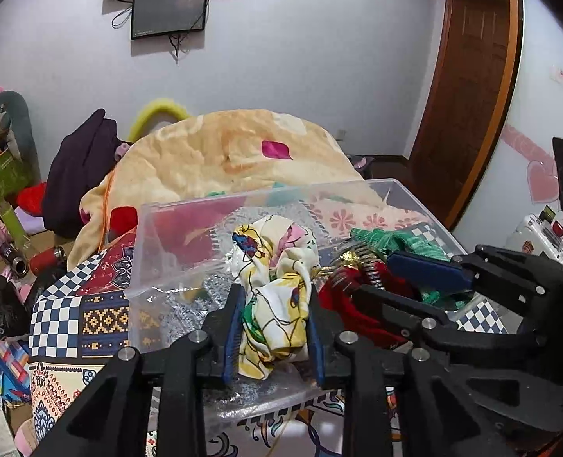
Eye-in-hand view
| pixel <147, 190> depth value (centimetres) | 50.7 |
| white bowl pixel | Not found. |
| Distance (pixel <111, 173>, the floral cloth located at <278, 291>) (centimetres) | 66.9 |
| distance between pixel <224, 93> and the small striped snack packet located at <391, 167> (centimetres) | Not visible. |
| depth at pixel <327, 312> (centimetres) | 9.8 |
